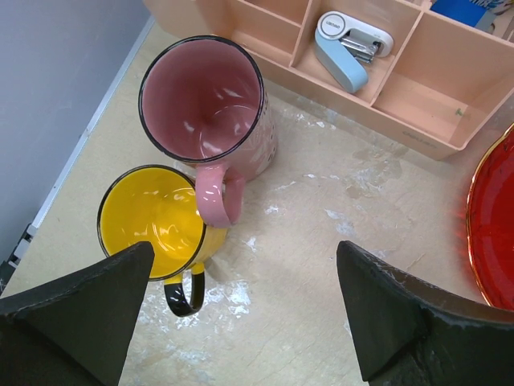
> If paint floods the photo upward from the bottom, does the yellow mug near (148, 205) stay clear of it longer than the pink mug near (206, 112)?
[A] yes
[B] no
B
> On which side of the pink mug near (206, 112), left or right as the camera sees it, should a brace go so it doesn't tip when the gripper pushes it sideways?
[A] left
[B] right
A
